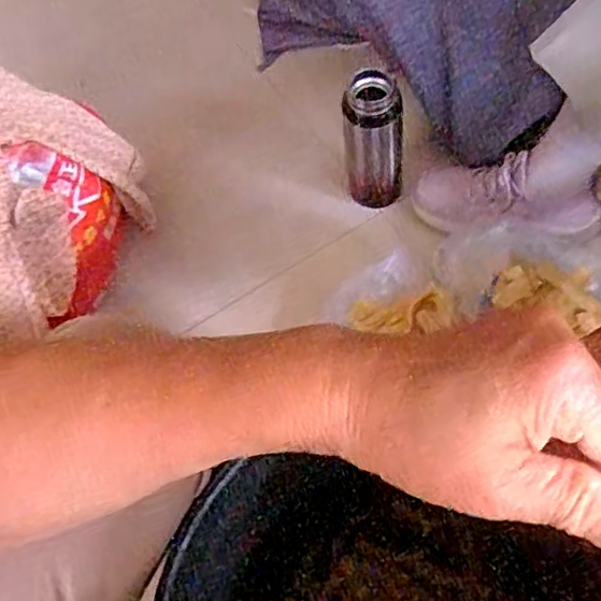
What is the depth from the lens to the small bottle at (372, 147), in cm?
84.6
